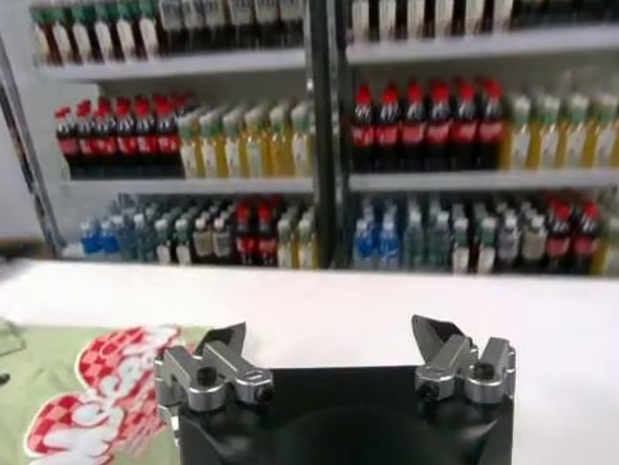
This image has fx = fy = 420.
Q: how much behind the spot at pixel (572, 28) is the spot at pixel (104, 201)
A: 0.68 m.
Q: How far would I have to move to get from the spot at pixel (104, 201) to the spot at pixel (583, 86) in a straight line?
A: 1.80 m.
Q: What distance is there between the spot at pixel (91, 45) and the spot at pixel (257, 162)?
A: 0.63 m.
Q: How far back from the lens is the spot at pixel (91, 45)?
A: 1.32 m.
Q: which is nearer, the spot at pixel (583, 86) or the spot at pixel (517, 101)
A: The spot at pixel (517, 101).
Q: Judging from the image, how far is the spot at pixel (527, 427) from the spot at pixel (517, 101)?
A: 1.04 m.
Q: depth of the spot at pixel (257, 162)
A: 1.31 m.
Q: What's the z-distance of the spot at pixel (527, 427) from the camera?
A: 0.34 m.
